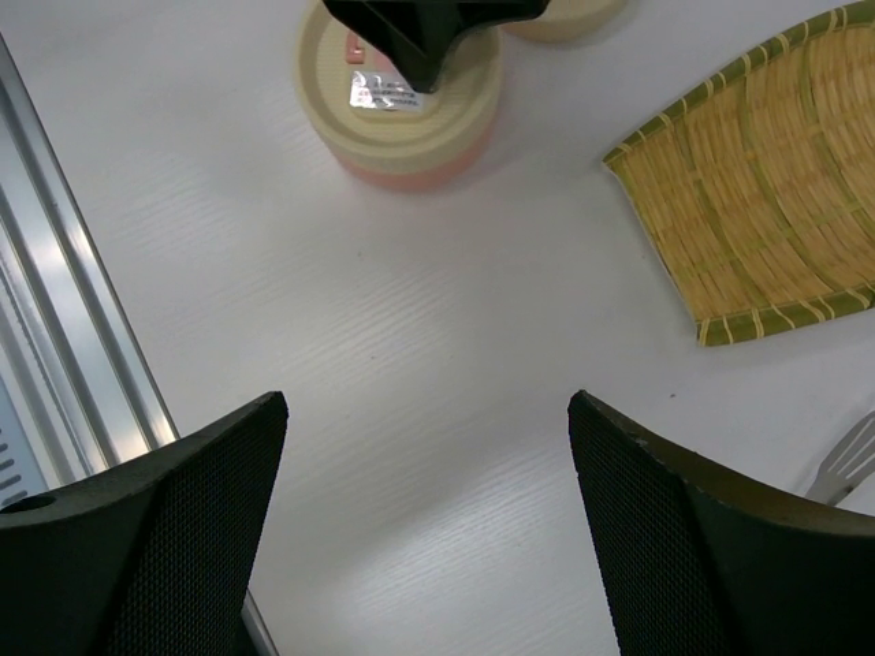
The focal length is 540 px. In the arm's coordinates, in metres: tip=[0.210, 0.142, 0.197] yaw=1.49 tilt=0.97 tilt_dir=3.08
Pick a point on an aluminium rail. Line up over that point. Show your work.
Aluminium rail: at (62, 356)
Where the gripper would land: (436, 394)
Offset right in the image ~ -0.247 m
Offset up in the image ~ 0.024 m
Image right, in the arm's axes = (cos(yaw), sin(yaw)) = (cos(1.49), sin(1.49)) = (0.081, 0.997)
Image up, in the arm's axes = (-sin(yaw), cos(yaw)) = (-0.997, 0.081)
Move = offset right * image right + offset up * image up = -0.247 * (0.081, 0.997) + 0.024 * (-0.997, 0.081) = (-0.044, -0.244) m
Goal = tip + move = (0.210, 0.142) + (-0.044, -0.244) = (0.166, -0.102) m
Length of the move = sqrt((-0.044)**2 + (-0.244)**2) = 0.248 m
Lined up to begin with (within 0.02 m)? 0.248 >= 0.02, so no
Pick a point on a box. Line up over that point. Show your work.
Box: at (398, 130)
Where the gripper would land: (436, 394)
Offset right in the image ~ -0.021 m
Offset up in the image ~ 0.143 m
Image right, in the arm's axes = (cos(yaw), sin(yaw)) = (cos(1.49), sin(1.49)) = (0.081, 0.997)
Image up, in the arm's axes = (-sin(yaw), cos(yaw)) = (-0.997, 0.081)
Move = offset right * image right + offset up * image up = -0.021 * (0.081, 0.997) + 0.143 * (-0.997, 0.081) = (-0.144, -0.009) m
Goal = tip + move = (0.210, 0.142) + (-0.144, -0.009) = (0.066, 0.133) m
Length of the move = sqrt((-0.144)**2 + (-0.009)**2) = 0.144 m
Lined up to begin with (within 0.02 m)? 0.144 >= 0.02, so no
